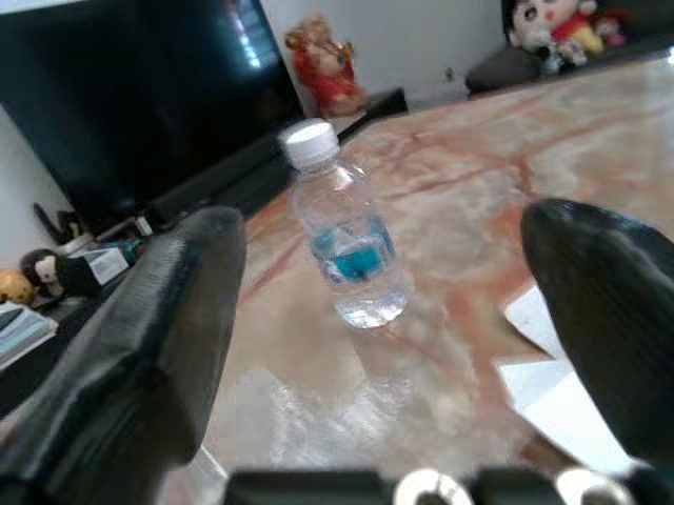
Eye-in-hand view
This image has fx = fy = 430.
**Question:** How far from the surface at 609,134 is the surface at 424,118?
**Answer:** 33.5 cm

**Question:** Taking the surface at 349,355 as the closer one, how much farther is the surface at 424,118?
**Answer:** 44.3 cm

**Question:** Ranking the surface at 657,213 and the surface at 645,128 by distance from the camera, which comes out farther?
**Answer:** the surface at 645,128

